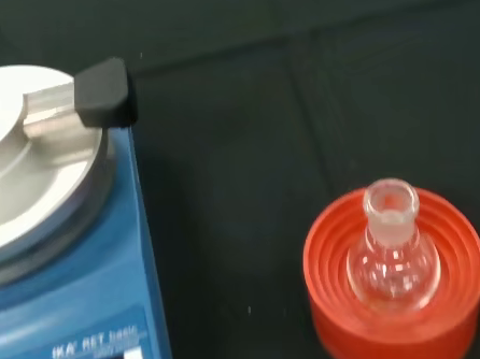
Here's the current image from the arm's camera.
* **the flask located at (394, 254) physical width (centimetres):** 4.4
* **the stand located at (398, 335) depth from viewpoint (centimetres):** 32.1
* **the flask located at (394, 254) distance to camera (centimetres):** 33.1
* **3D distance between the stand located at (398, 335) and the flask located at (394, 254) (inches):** 1.5
